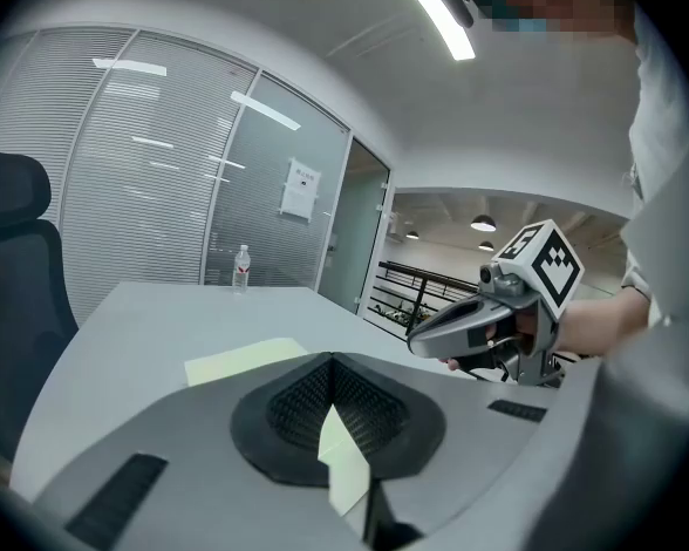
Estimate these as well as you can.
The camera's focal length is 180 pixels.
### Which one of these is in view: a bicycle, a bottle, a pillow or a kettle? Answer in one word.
Bottle

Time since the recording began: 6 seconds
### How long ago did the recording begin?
The recording began 6 seconds ago.

### How much farther from the camera is pixel column 232, row 163 than the point at column 241, row 360? Use feet. Round it.
2

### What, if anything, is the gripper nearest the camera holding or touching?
It seems to be holding a piece of pale yellow-green paper between its black fingers.

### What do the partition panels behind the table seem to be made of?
They seem to be made of glass, with blinds in some of them.

### From the camera, how far is pixel column 288, row 300? Use feet. Round it.
3

